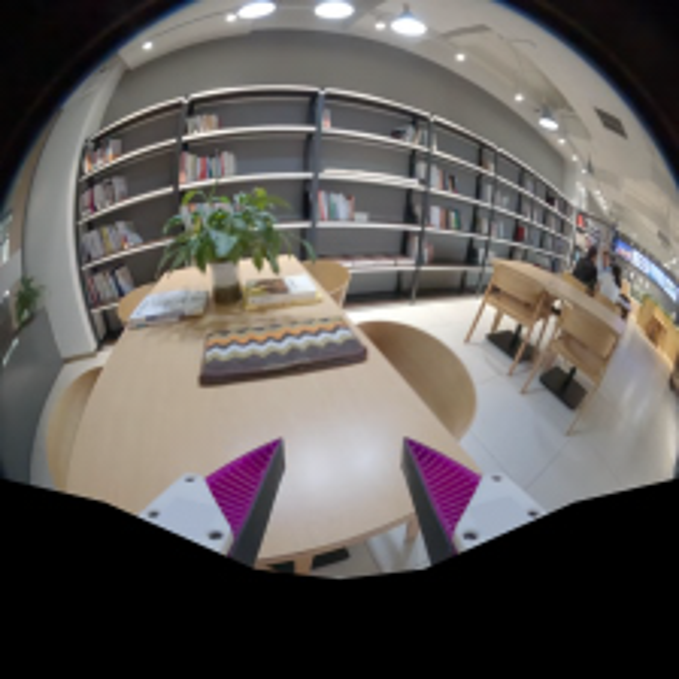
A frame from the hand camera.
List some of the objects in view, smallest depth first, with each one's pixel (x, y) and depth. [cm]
striped zigzag cushion: [271, 347]; 56.9 cm
wooden chair: [441, 380]; 61.3 cm
book: [286, 289]; 78.9 cm
wooden chair: [125, 307]; 83.0 cm
wooden chair: [331, 277]; 126.3 cm
wooden chair: [513, 295]; 163.0 cm
bookshelf: [416, 204]; 234.9 cm

